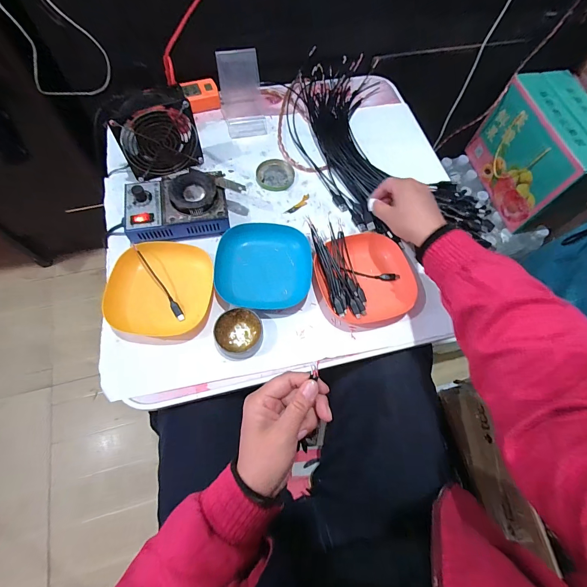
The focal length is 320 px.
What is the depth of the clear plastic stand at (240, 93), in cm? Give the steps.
Endpoints: (234, 49), (247, 137)
Physical span ≈ 16.3 cm
Span in pixels = √((247 - 234)² + (137 - 49)²) = 89 px
Distance = focal length × physical span / span in pixels = 320 × 16.3 / 89 = 58.6 cm
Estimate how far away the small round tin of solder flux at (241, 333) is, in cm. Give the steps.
Endpoints: (237, 308), (237, 359)
Physical span ≈ 7.0 cm
Span in pixels = 359 - 308 = 51 px
Distance = focal length × physical span / span in pixels = 320 × 7.0 / 51 = 43.9 cm
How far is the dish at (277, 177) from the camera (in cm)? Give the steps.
Endpoints: (255, 175), (294, 175)
Physical span ≈ 7.0 cm
Span in pixels = 294 - 255 = 39 px
Distance = focal length × physical span / span in pixels = 320 × 7.0 / 39 = 57.4 cm
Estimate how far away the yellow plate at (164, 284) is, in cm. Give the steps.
Endpoints: (104, 291), (213, 291)
Physical span ≈ 15.6 cm
Span in pixels = 213 - 104 = 109 px
Distance = focal length × physical span / span in pixels = 320 × 15.6 / 109 = 45.8 cm
